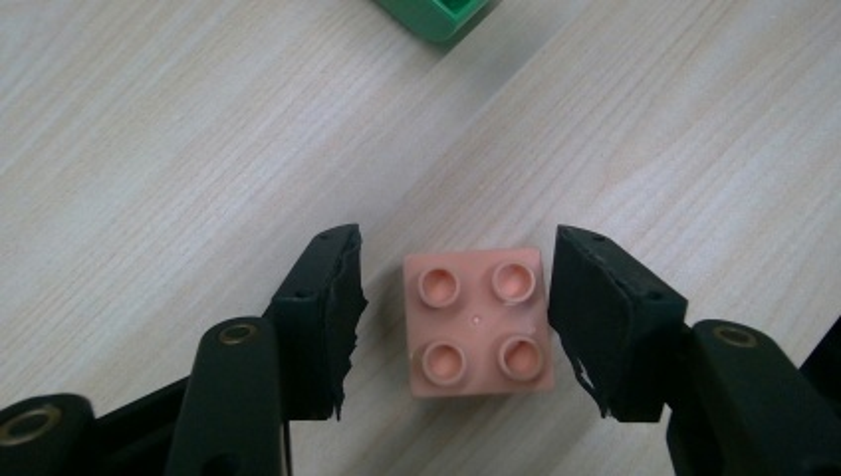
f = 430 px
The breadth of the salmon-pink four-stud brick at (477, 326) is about 0.030m.
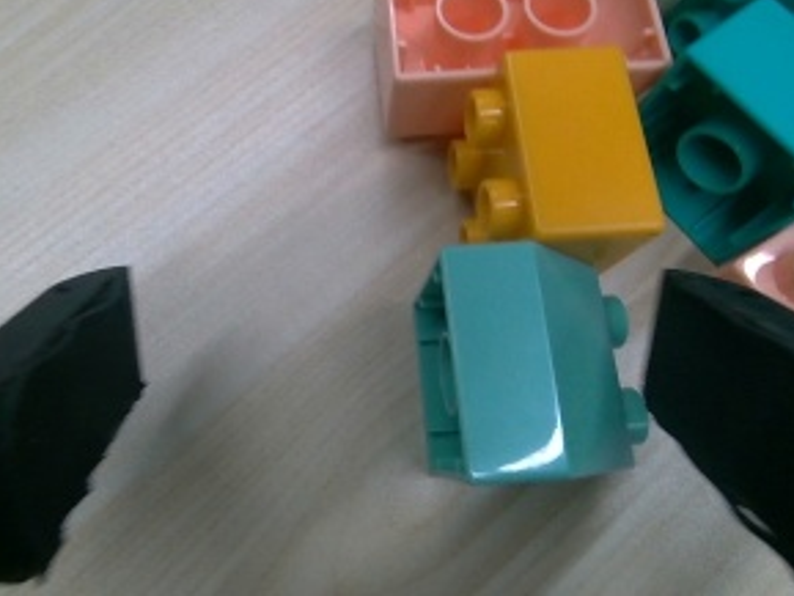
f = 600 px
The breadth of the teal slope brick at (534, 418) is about 0.029m.
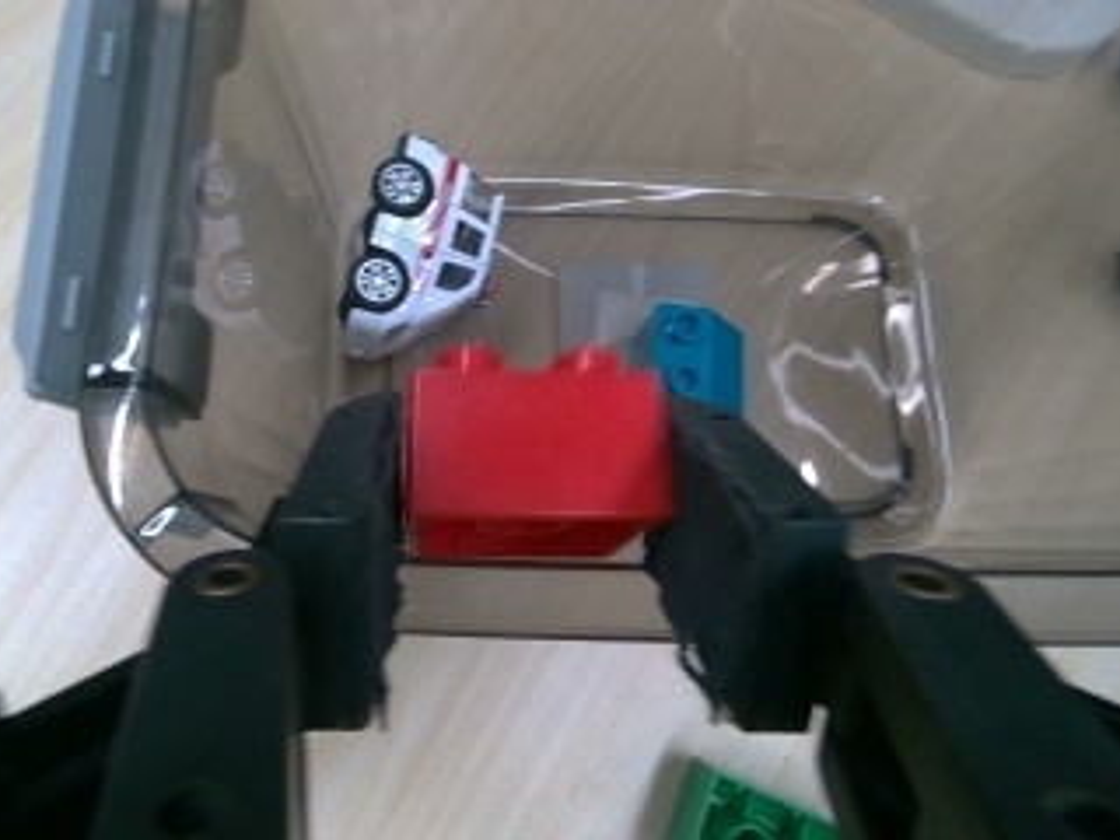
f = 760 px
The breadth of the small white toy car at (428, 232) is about 0.038m.
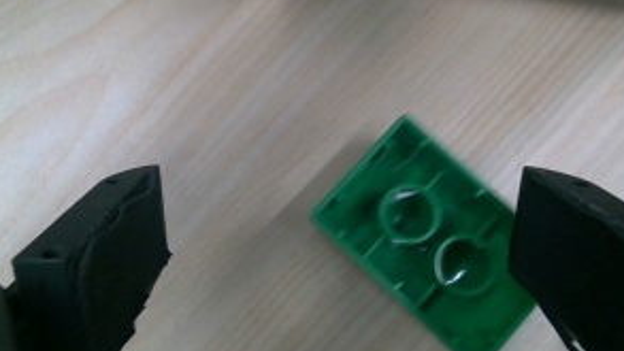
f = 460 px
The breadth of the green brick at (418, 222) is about 0.032m.
